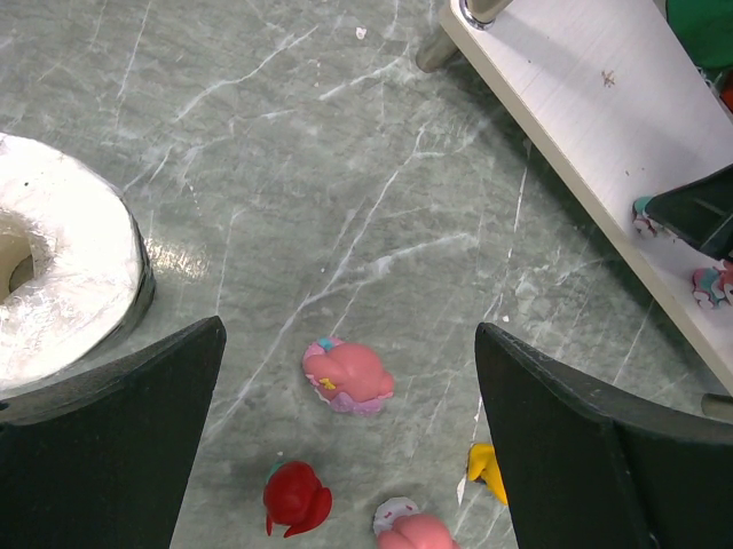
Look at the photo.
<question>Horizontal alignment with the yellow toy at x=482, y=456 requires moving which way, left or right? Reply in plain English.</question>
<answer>In the photo, the yellow toy at x=482, y=456 is found to the right of the gripper.</answer>
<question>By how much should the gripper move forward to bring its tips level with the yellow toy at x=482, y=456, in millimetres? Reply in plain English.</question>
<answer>Moving straight along its axis, the tool tip reaches the level of the yellow toy at x=482, y=456 after 31 mm.</answer>
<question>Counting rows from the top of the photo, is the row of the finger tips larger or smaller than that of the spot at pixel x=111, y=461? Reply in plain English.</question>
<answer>The row number is smaller for the finger tips.</answer>
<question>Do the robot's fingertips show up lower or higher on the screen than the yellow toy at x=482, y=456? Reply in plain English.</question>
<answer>The robot's fingertips are higher in the photo.</answer>
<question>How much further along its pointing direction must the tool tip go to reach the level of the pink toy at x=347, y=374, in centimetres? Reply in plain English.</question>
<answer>Ignoring sideways offset, the pink toy at x=347, y=374 is ahead of the fingertips along the gripper's pointing direction by 4.0 cm.</answer>
